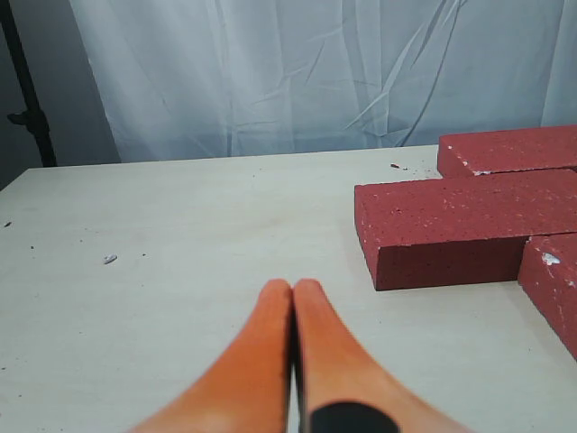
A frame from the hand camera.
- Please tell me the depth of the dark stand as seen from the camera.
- approximately 72.8 cm
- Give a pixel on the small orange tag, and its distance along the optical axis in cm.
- not in view
